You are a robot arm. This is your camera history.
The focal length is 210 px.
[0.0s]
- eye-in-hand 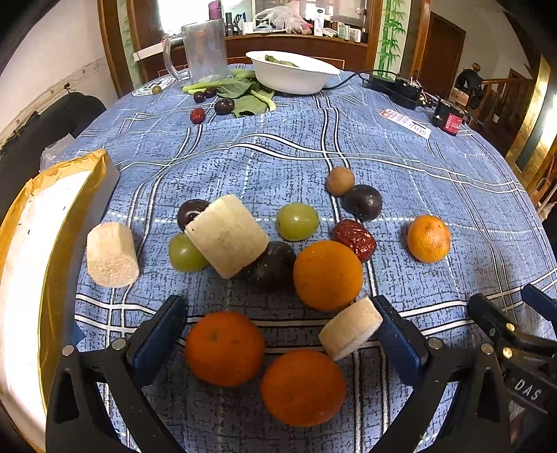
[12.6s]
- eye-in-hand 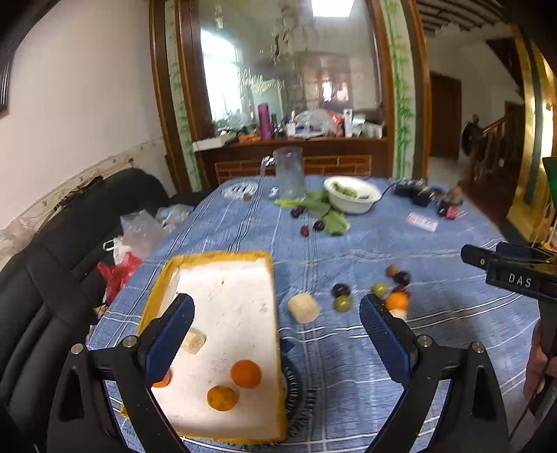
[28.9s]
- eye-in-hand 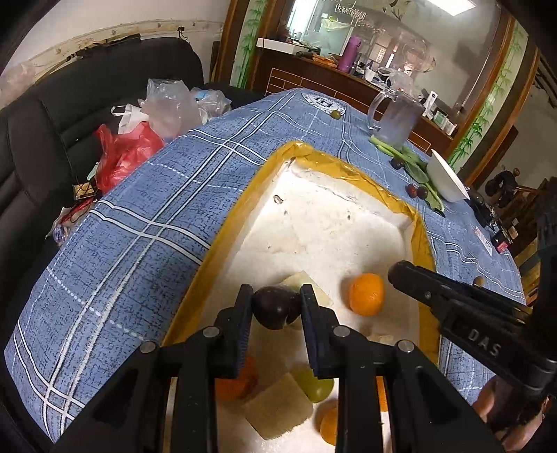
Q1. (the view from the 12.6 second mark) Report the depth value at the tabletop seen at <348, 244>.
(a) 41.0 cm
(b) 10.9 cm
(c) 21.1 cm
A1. (a) 41.0 cm

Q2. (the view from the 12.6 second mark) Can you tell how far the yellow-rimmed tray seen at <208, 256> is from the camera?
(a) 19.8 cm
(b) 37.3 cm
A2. (b) 37.3 cm

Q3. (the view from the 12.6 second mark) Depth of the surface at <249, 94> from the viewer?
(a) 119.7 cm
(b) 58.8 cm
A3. (a) 119.7 cm

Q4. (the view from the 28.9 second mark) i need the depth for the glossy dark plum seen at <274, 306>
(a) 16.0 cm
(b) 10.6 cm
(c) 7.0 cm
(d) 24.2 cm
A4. (b) 10.6 cm

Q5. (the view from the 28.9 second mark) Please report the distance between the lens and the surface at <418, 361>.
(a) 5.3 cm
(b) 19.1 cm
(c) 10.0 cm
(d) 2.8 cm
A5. (a) 5.3 cm

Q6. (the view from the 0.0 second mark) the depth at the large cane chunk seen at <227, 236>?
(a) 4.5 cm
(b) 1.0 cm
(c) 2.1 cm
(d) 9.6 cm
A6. (d) 9.6 cm

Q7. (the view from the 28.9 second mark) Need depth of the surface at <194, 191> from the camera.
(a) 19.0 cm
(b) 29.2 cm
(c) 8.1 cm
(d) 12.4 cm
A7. (a) 19.0 cm

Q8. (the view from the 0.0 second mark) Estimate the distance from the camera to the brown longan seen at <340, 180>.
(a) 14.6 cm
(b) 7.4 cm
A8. (a) 14.6 cm

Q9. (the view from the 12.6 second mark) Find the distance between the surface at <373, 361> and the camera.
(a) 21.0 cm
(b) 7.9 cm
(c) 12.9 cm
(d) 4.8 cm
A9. (a) 21.0 cm

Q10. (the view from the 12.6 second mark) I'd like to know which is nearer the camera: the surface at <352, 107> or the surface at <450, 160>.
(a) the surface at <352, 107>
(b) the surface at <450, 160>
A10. (a) the surface at <352, 107>

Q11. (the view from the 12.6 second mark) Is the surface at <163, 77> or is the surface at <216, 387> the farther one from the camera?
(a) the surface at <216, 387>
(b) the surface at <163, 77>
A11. (b) the surface at <163, 77>

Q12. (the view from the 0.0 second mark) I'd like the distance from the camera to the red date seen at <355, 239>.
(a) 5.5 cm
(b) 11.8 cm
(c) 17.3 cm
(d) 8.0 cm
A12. (b) 11.8 cm

